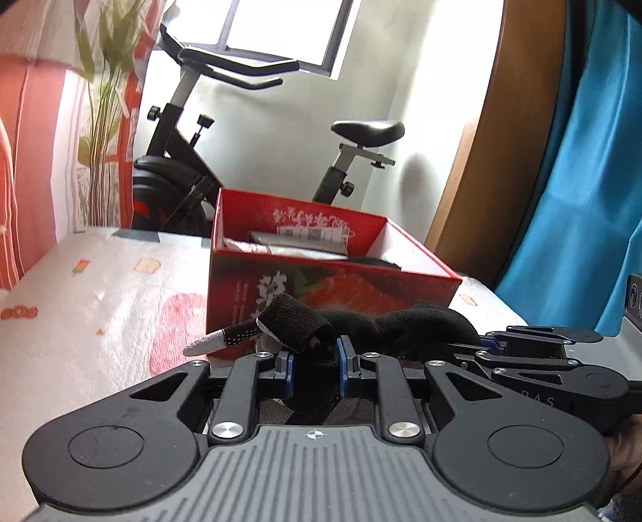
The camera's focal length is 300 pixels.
The strawberry box @ (321, 281) has a depth from the camera of 30.0 centimetres.
Measured from the camera, the exercise bike @ (192, 160) is 84.5 centimetres away.
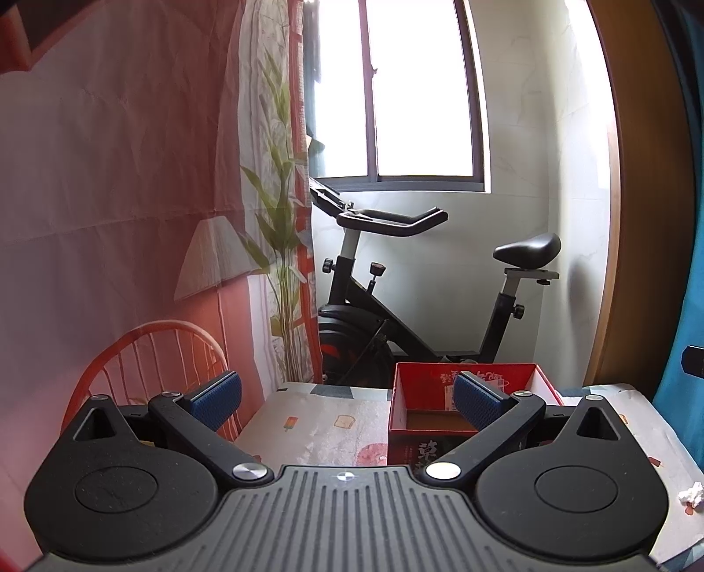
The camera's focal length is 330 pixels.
The exercise bike @ (402, 331) has a depth from the camera of 116.0 centimetres.
Measured from the camera, pixel (497, 102) is 109.0 centimetres away.
